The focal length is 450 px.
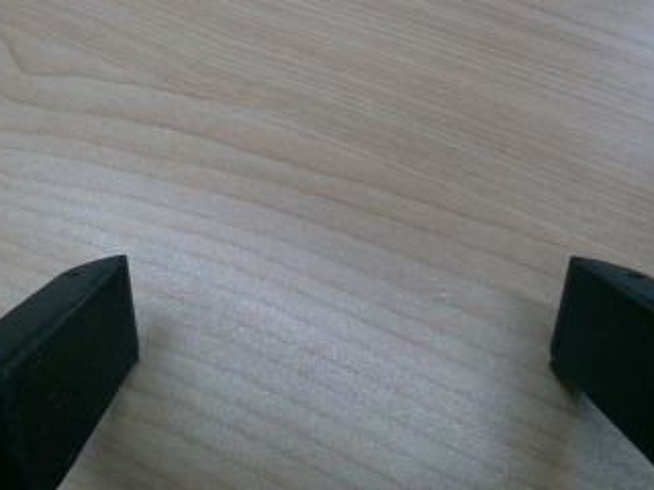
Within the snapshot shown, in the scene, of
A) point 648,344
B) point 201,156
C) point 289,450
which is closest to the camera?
point 648,344

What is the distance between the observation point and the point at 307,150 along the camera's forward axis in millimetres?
123

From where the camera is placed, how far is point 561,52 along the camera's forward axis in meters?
0.14

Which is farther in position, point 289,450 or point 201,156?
point 201,156

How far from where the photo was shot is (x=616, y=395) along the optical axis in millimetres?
75

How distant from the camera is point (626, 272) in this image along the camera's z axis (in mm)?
78

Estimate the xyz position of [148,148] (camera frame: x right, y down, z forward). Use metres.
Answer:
(-0.050, -0.027, 0.121)

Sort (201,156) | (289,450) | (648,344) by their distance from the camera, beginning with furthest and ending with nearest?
(201,156)
(289,450)
(648,344)

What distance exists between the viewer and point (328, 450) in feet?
0.30

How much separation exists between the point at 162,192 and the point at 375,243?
2.25 inches

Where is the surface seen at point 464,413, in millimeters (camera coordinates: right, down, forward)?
(29, 35, 95)

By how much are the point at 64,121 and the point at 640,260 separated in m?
0.16

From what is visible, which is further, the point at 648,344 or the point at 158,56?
the point at 158,56

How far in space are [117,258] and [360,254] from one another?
0.183ft

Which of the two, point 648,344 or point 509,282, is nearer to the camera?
point 648,344

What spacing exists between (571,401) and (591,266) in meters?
0.04

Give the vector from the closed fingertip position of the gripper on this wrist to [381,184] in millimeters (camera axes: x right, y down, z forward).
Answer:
(11, -22, 6)

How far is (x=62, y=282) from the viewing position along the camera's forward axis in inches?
2.77

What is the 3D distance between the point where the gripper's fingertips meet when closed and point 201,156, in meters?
0.05

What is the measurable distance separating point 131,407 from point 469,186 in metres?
0.10

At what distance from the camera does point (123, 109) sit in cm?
12.7

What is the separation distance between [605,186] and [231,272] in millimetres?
101

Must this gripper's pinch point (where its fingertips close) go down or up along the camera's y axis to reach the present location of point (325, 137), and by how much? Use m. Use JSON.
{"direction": "up", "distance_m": 0.037}

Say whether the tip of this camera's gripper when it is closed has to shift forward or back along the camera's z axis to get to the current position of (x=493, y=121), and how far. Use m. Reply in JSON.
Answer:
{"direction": "forward", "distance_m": 0.018}

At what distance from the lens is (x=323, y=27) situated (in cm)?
14.6

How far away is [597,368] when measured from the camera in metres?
0.08

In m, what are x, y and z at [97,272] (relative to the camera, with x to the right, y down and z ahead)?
(-0.039, 0.005, 0.074)
